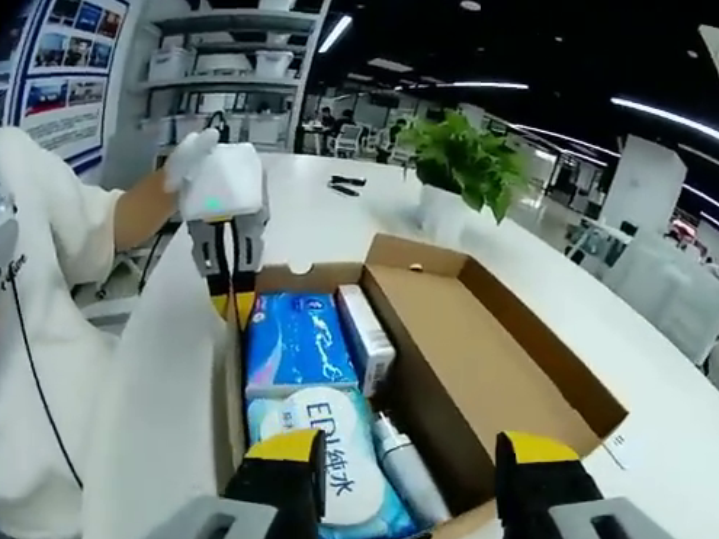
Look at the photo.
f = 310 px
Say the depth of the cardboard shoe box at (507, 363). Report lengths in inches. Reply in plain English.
About 10.6 inches.
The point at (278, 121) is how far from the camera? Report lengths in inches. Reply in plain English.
It's roughly 90.2 inches from the lens.
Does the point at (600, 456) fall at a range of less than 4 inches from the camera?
No
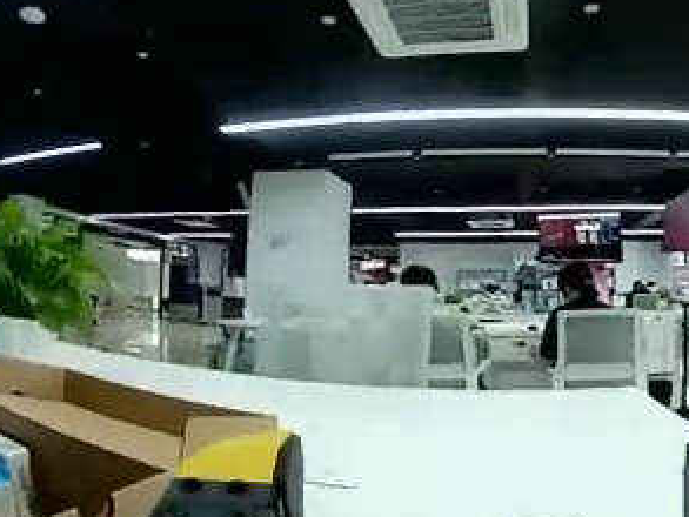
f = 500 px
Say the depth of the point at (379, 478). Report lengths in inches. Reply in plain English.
About 20.9 inches.
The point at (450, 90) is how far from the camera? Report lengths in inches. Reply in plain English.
It's roughly 133.3 inches from the lens.
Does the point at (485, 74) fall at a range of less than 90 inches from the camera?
No
